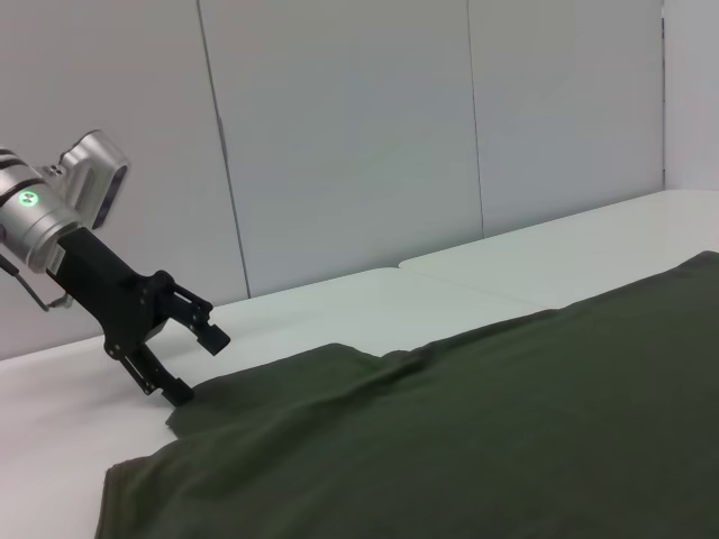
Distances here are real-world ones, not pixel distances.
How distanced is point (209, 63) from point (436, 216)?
38.4 centimetres

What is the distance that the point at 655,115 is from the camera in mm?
1179

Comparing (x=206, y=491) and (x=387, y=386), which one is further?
(x=387, y=386)

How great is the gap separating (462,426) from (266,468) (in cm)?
13.2

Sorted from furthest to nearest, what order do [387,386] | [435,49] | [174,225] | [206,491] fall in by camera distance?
[435,49]
[174,225]
[387,386]
[206,491]

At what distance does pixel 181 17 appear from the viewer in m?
0.780

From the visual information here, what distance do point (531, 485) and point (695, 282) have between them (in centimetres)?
41.7

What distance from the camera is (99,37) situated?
0.743 meters

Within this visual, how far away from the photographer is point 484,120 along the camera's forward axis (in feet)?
3.323

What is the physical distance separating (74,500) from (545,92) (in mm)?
884

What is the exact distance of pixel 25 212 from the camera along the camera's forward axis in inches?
21.54

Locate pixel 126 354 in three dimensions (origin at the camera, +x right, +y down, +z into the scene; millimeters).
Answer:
(-196, 68, 559)

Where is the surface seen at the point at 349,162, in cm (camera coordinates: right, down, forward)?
(-2.2, -14.7, 91.4)

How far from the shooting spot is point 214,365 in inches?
25.46

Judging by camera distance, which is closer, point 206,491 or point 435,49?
point 206,491

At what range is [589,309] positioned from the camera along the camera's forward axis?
66.5 centimetres

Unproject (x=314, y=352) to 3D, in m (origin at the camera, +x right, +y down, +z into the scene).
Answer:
(-0.049, 0.076, 0.637)

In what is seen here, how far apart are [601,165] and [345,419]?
0.825 metres

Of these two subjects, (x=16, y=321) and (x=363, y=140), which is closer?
(x=16, y=321)

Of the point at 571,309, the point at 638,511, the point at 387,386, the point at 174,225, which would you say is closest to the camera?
the point at 638,511

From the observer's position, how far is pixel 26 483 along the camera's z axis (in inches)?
18.42

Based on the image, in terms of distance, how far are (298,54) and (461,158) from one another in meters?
0.290

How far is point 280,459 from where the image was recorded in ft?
1.461
